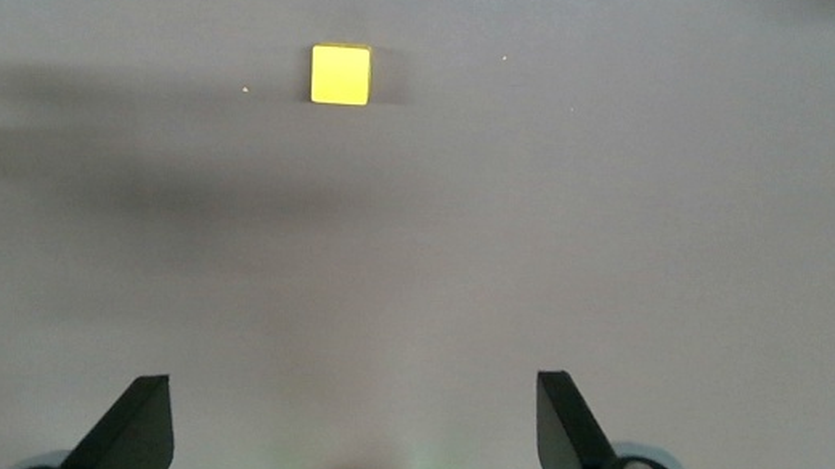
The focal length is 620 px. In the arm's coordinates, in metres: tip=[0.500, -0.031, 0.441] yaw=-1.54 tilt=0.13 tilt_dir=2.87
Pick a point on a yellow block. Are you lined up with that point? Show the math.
Yellow block: pixel (339, 66)
Spot straight below the gripper: (397, 111)
Error right in the image ≈ -0.049 m
Error up in the image ≈ 0.048 m
Image right, in the arm's axes = (cos(yaw), sin(yaw)) = (cos(-1.54), sin(-1.54)) = (0.031, -1.000)
Image up, in the arm's axes = (-sin(yaw), cos(yaw)) = (1.000, 0.031)
Move = error right * image right + error up * image up = -0.049 * (0.031, -1.000) + 0.048 * (1.000, 0.031) = (0.046, 0.050) m
Goal = tip + move = (0.500, -0.031) + (0.046, 0.050) = (0.546, 0.019) m
Distance to move = sqrt(0.046^2 + 0.050^2) = 0.068 m
Lined up (within 0.02 m)? 0.068 >= 0.02, so no
